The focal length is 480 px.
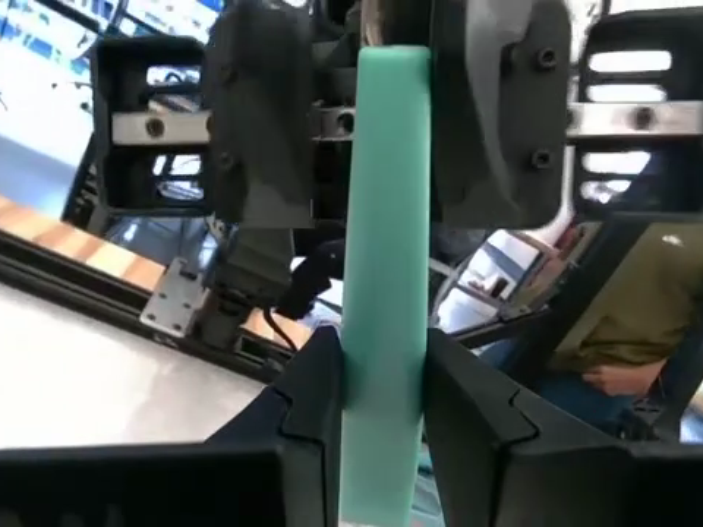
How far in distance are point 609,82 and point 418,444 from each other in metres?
0.127

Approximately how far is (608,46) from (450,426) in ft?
0.429

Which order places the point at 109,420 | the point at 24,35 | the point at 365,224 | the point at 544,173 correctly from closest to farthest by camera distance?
the point at 365,224
the point at 544,173
the point at 109,420
the point at 24,35

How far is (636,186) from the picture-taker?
150 mm

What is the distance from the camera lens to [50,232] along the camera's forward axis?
0.564m

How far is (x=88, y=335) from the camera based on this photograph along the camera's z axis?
1.534 feet

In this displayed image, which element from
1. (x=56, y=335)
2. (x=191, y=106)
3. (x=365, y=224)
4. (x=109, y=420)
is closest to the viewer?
(x=365, y=224)

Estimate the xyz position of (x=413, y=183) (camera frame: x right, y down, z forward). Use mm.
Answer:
(12, -16, 95)

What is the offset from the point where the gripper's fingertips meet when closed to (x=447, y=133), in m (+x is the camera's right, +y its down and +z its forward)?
(0.015, -0.050, 0.001)

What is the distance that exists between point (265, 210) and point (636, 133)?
0.115m

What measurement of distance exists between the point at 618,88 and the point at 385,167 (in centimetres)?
10.1

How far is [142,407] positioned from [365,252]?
15.90 inches

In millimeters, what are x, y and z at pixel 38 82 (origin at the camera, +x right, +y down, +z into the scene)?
(-2162, -1250, 3183)

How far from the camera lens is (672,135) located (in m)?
0.145

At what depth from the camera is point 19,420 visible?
34.8 centimetres

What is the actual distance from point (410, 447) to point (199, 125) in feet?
0.379

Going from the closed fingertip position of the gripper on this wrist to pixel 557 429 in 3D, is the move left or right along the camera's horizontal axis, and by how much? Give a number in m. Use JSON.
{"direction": "right", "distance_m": 0.020}

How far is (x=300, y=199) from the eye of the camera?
139mm

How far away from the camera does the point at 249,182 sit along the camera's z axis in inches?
5.38

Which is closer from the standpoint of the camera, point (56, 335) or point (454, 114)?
point (454, 114)

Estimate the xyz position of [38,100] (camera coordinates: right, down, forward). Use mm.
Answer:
(-2174, -1135, 3200)

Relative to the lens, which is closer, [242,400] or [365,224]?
[365,224]

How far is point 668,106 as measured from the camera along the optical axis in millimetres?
143

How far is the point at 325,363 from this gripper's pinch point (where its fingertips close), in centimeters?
2.7

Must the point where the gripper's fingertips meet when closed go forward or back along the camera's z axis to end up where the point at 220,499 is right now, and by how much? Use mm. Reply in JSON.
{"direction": "back", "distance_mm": 74}

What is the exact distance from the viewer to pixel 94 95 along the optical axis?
14.6 centimetres

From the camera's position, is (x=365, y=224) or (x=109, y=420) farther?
(x=109, y=420)
